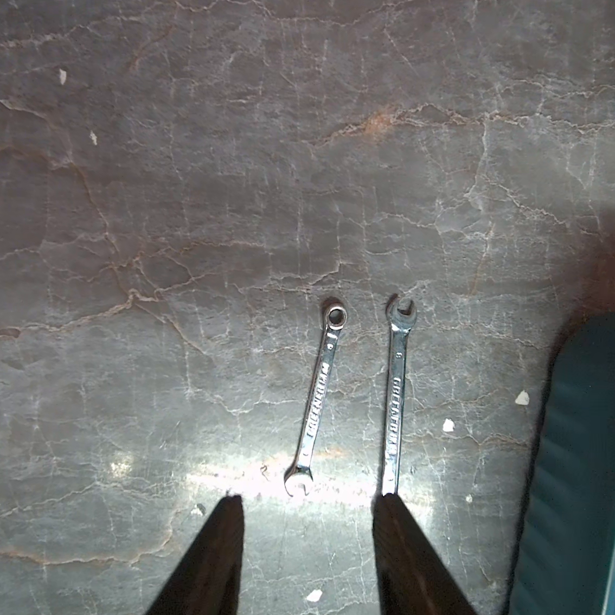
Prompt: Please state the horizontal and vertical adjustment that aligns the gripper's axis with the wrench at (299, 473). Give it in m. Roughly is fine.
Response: left: 0.01 metres; down: 0.08 metres

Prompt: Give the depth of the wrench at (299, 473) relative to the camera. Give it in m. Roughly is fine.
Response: 0.20 metres

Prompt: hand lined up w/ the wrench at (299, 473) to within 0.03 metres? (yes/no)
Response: no

